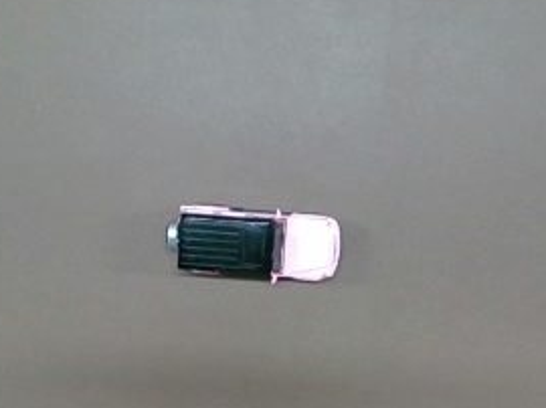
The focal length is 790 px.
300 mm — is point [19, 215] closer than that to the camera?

No.

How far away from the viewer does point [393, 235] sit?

627 mm.

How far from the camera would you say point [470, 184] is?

623 mm.

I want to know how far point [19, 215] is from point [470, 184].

360 mm.

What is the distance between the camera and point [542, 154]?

621 mm.

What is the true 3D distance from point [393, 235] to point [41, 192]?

282 mm.

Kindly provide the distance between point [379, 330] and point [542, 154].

190 mm.

